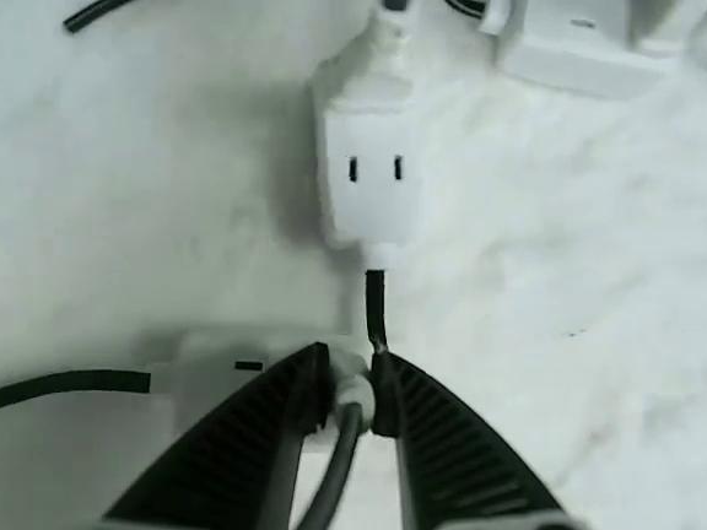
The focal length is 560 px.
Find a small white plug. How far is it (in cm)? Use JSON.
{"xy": [362, 88], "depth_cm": 14.5}
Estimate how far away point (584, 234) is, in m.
0.169
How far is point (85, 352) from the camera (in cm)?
15.2
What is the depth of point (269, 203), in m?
0.163
